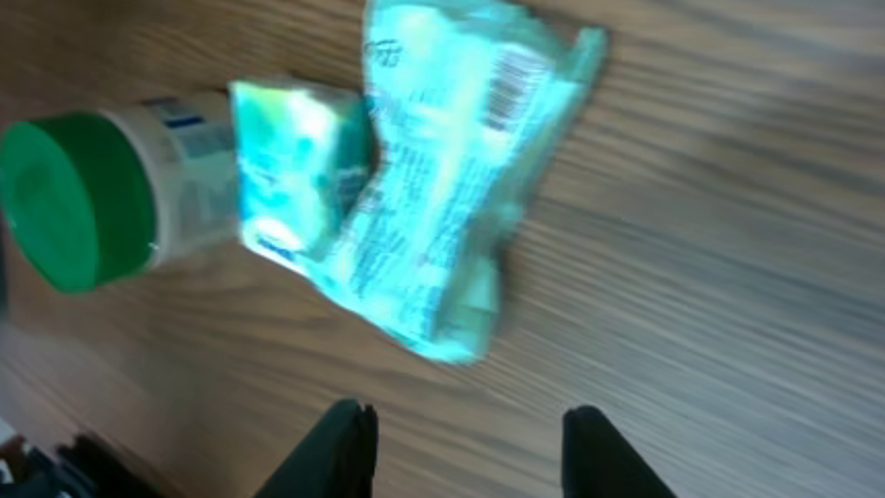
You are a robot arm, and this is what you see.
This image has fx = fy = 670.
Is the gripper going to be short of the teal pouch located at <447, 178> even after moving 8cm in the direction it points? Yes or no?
yes

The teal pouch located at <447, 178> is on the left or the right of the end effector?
left

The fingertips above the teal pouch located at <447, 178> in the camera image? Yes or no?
no

